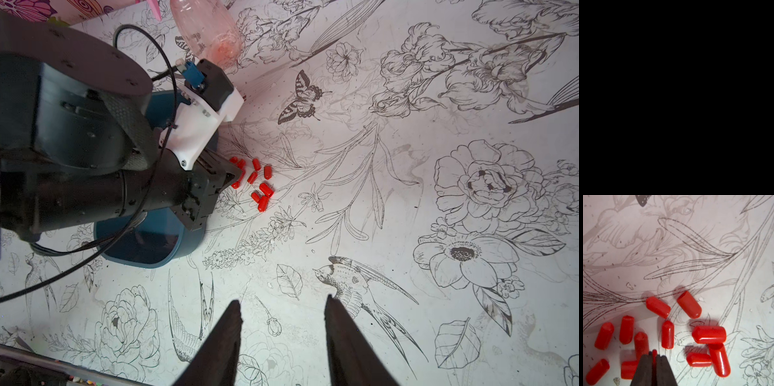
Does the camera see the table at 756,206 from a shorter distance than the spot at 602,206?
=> Nope.
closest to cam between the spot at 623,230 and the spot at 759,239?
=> The spot at 623,230.
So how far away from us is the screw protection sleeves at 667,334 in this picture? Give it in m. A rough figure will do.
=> 0.12 m.
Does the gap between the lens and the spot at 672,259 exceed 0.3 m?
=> Nope.
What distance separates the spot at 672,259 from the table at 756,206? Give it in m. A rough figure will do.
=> 0.07 m.
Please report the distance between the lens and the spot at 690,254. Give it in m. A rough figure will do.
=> 0.12 m.
